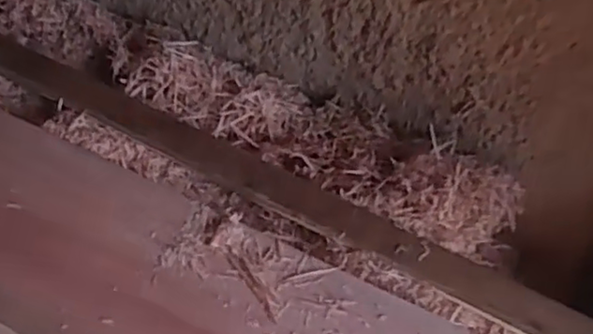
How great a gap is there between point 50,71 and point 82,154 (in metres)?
0.154

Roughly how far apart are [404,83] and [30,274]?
1.596 ft

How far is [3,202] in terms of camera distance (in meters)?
0.677

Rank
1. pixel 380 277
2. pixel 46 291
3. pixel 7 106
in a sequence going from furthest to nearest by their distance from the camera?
pixel 7 106
pixel 380 277
pixel 46 291

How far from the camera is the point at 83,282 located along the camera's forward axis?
0.636 metres

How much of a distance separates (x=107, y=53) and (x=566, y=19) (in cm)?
55.1

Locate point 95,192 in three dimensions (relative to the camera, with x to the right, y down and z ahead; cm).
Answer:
(-22.8, 2.9, 71.8)

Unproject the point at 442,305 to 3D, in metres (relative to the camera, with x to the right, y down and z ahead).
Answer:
(0.153, 0.148, 0.712)

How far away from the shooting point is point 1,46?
33.89 inches

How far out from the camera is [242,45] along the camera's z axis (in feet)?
2.907

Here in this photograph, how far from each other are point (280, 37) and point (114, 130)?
0.792ft

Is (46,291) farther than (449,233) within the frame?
No

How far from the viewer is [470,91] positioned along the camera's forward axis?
0.792m

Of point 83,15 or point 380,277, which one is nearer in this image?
point 380,277

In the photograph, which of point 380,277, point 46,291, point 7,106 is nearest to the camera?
point 46,291

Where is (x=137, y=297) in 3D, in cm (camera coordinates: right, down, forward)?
(-15.9, 13.1, 63.2)

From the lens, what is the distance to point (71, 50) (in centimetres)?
91.2

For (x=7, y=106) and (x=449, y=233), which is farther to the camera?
(x=7, y=106)

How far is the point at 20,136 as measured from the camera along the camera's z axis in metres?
0.757

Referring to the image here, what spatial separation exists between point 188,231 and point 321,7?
0.311m

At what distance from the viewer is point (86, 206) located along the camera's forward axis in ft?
2.301

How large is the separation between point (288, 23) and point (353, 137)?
16.4 centimetres

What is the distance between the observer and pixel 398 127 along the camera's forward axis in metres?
0.860
